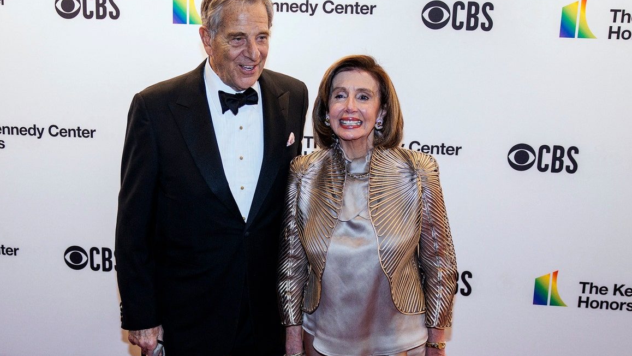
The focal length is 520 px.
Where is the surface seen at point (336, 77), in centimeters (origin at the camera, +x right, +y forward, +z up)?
(8, 190, 37)

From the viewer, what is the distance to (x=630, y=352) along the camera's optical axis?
10.3 ft

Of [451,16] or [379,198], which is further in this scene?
[451,16]

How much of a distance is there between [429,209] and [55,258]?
8.10ft

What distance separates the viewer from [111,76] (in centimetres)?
298

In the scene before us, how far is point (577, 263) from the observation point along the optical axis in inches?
120

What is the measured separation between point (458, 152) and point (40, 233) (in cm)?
257

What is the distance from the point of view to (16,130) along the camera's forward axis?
10.1ft

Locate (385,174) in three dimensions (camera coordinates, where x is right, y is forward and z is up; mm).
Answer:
(248, 1860, 11)

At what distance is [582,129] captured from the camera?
9.57 feet

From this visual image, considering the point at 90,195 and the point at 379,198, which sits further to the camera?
the point at 90,195

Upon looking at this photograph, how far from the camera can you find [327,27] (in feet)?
9.52

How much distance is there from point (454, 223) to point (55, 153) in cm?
241

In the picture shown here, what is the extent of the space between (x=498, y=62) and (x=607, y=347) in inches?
73.2

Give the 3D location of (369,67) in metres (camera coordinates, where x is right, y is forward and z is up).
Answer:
(0.19, 1.88, 0.40)

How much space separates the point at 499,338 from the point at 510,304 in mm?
231

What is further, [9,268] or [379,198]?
[9,268]

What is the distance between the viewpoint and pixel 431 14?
286 centimetres

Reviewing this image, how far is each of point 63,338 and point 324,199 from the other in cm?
239

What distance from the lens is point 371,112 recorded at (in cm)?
184

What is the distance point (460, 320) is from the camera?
319 cm
